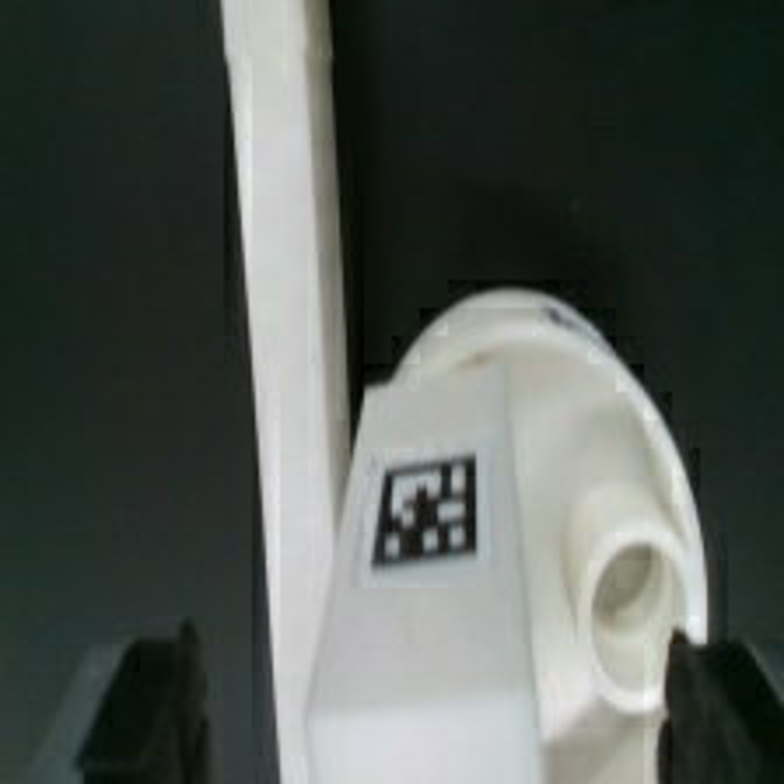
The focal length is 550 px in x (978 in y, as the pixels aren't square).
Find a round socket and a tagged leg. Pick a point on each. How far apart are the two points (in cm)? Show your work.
Round socket: pixel (635, 589), depth ~ 17.3 cm
Tagged leg: pixel (425, 554), depth ~ 10.1 cm
Difference in the image plane ~ 7.1 cm
Depth difference = 17.3 - 10.1 = 7.2 cm
Total distance = sqrt(difference in the image plane**2 + depth difference**2) = sqrt(7.1**2 + 7.2**2) = 10.1 cm
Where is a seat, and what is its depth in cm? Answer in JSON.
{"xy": [554, 386], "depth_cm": 16.3}
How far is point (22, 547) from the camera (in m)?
0.21
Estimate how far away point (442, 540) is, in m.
0.10
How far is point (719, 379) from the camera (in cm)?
17.0
